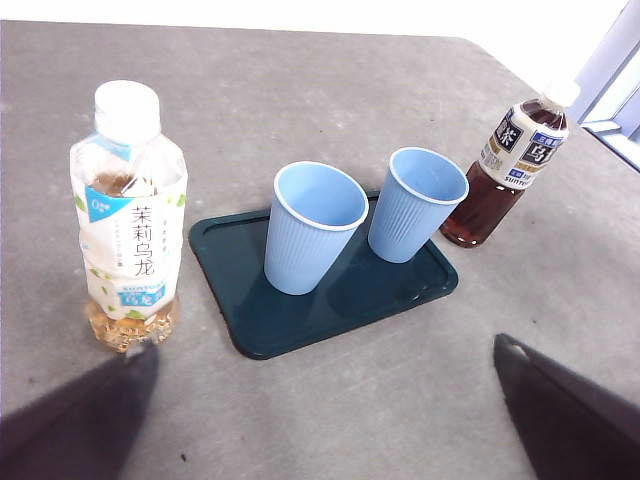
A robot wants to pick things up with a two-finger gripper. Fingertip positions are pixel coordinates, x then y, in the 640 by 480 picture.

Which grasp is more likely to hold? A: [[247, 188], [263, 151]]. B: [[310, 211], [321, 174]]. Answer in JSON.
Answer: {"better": "B", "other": "misses"}

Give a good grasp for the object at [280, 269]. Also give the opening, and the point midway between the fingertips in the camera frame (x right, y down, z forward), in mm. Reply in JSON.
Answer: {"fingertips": [[272, 191], [353, 247]], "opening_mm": 90, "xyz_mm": [-13, -19, 401]}

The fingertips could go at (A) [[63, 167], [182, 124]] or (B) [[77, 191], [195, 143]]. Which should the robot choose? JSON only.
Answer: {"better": "A", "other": "slips"}

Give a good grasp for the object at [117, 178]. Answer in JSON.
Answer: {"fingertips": [[47, 159], [199, 138]]}

